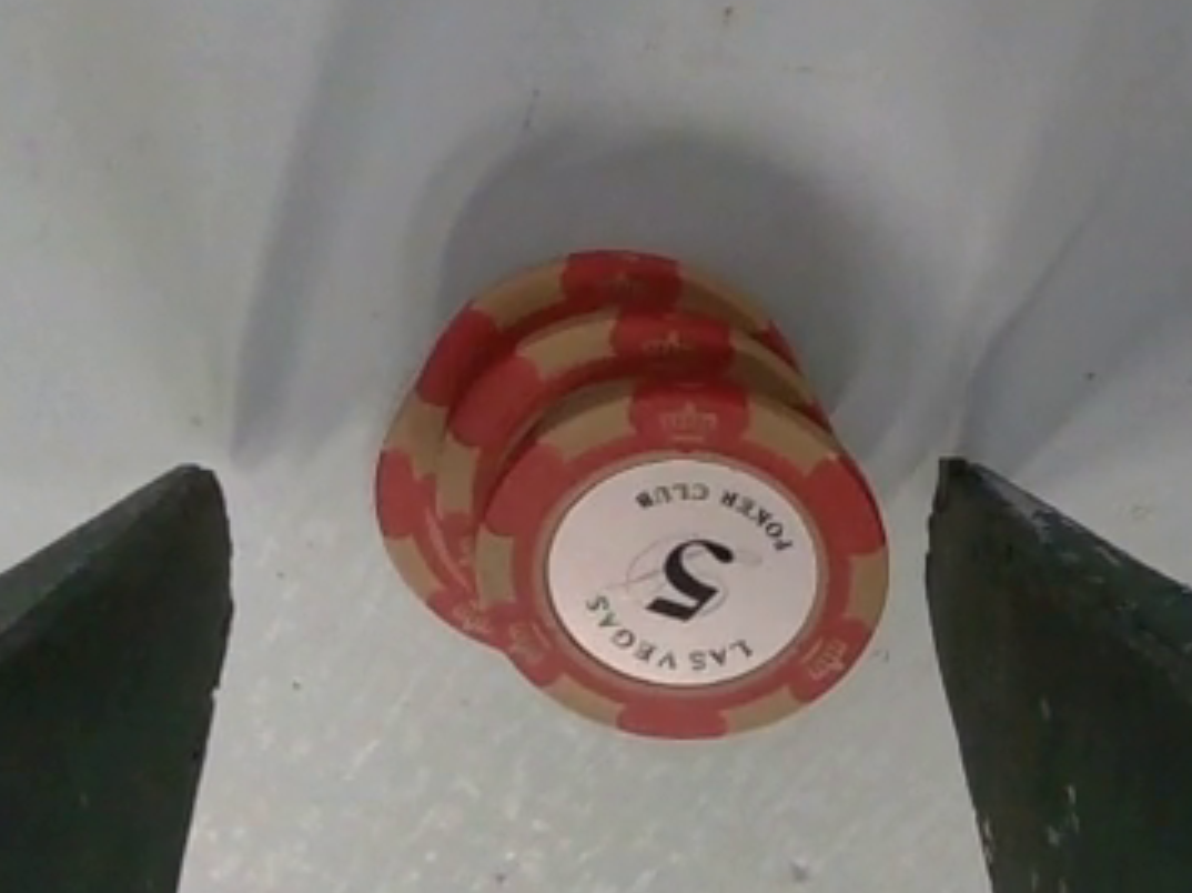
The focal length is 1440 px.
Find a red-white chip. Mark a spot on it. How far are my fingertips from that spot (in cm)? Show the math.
Where the fingertips would meet: at (576, 491), depth: about 14.9 cm
Red-white chip: at (680, 568), depth: about 12.9 cm
Forward = object depth - fingertip depth = 12.9 - 14.9 = -2.0 cm
Right of the fingertips: about 0.9 cm
Down from the fingertips: about 0.5 cm
Straight-line distance = sqrt(forward^2 + right^2 + down^2) = sqrt((-2.0)^2 + 0.9^2 + 0.5^2) = 2.2 cm
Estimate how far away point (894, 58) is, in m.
0.13
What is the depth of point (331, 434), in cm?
15.3
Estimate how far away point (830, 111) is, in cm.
13.5
